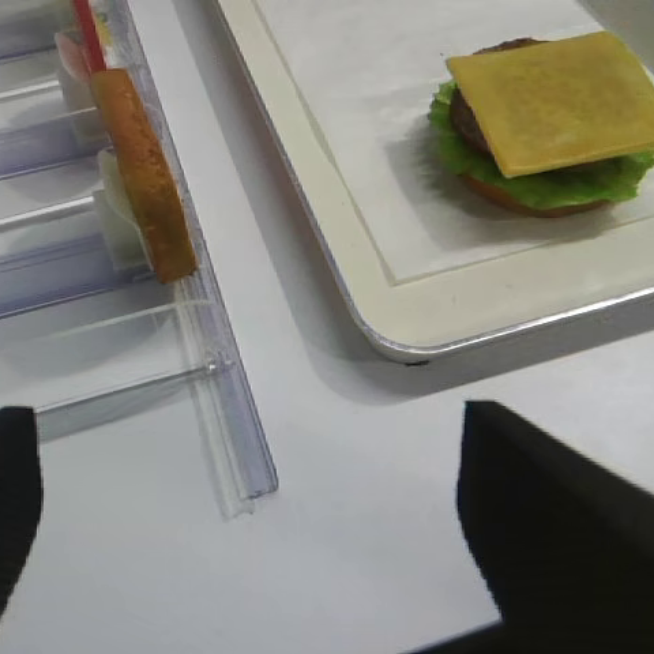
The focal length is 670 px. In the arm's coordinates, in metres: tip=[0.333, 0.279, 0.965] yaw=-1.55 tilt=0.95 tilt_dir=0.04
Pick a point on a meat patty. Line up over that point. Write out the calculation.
Meat patty: at (469, 121)
Spot straight below the gripper: (258, 602)
Error right in the image ~ 0.114 m
Error up in the image ~ 0.219 m
Image right, in the arm's axes = (cos(yaw), sin(yaw)) = (cos(-1.55), sin(-1.55)) = (0.021, -1.000)
Image up, in the arm's axes = (-sin(yaw), cos(yaw)) = (1.000, 0.021)
Move = error right * image right + error up * image up = 0.114 * (0.021, -1.000) + 0.219 * (1.000, 0.021) = (0.221, -0.109) m
Goal = tip + move = (0.333, 0.279) + (0.221, -0.109) = (0.554, 0.170) m
Distance to move = sqrt(0.221**2 + (-0.109)**2) = 0.246 m
Lined up already (within 0.02 m)? 0.246 >= 0.02, so no
